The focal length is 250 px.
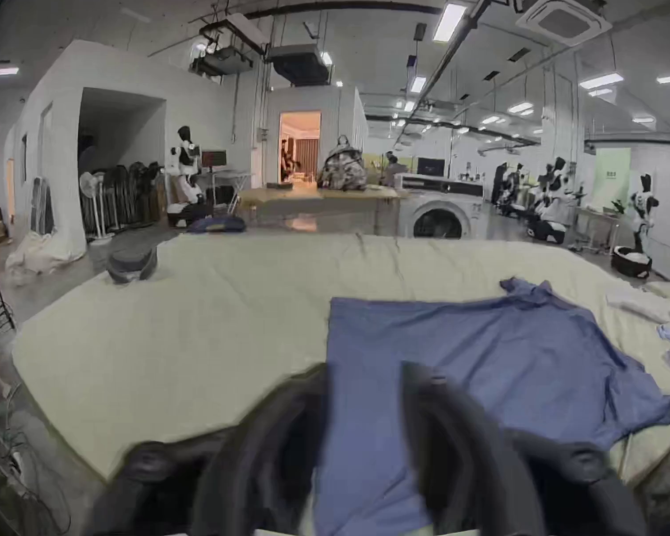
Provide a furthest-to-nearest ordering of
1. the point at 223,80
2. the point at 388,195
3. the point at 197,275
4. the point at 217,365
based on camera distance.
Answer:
the point at 223,80, the point at 388,195, the point at 197,275, the point at 217,365

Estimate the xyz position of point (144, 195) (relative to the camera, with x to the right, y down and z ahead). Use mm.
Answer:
(-3452, -1214, 3587)

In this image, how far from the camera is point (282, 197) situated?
118.6cm

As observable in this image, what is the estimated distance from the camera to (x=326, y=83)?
5.16 m

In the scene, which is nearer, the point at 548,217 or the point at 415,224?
the point at 415,224

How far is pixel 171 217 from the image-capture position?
3.32 metres

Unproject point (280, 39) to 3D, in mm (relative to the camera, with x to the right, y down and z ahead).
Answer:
(-1512, -5420, 4305)

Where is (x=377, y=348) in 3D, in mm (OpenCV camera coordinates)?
(75, 148, 443)

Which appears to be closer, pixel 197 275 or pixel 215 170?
pixel 197 275

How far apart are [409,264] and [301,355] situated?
1.717ft

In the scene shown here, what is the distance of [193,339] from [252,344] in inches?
4.94

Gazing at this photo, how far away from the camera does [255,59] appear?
4.41m

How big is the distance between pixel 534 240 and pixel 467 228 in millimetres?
2988

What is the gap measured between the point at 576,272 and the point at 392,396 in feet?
3.38

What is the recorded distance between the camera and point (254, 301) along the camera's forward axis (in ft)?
1.87

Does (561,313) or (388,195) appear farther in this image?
(388,195)

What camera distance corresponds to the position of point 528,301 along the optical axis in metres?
0.55

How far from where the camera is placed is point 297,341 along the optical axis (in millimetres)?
457

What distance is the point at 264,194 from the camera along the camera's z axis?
1.24 meters

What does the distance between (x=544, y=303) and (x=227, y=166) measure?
6.34m

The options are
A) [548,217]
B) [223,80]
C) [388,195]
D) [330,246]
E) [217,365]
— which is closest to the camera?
[217,365]

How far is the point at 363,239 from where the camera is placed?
3.467 ft

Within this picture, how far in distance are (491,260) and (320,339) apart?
0.77m
